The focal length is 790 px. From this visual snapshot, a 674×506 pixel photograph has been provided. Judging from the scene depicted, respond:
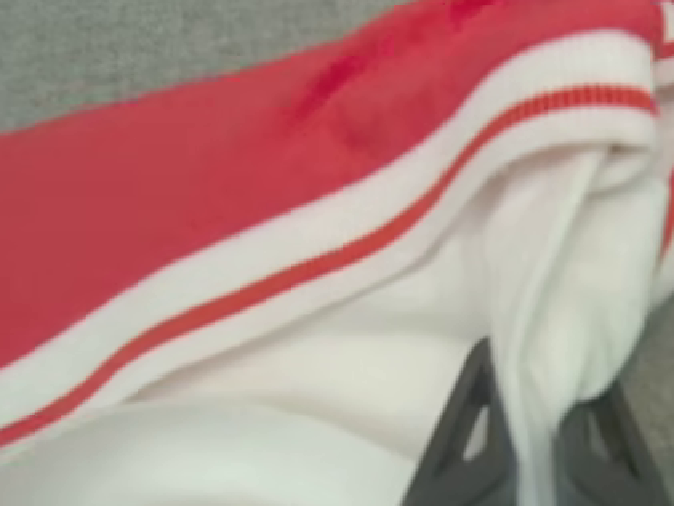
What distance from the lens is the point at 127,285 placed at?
0.147 meters

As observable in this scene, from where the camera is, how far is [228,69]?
0.159 m

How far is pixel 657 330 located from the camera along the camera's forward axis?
0.112 meters

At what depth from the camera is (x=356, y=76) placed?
0.145 m

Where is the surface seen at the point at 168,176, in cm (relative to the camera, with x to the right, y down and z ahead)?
(-2.9, -1.3, 15.3)

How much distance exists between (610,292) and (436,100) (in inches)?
1.88

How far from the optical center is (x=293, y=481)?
0.117 meters

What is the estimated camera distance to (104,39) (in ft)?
0.569

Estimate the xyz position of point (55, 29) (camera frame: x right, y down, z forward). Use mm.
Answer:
(-55, -45, 180)

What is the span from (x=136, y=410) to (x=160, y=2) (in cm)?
8.3

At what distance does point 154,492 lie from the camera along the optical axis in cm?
12.8

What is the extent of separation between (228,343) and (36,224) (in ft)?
0.163

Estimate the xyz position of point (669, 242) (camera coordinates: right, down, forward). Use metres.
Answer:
(0.049, -0.002, 0.109)

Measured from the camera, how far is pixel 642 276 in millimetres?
97

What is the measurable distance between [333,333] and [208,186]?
38 mm

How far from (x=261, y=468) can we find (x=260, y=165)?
5.4 cm

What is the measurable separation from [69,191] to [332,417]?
7.1cm

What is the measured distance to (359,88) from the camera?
0.142 m
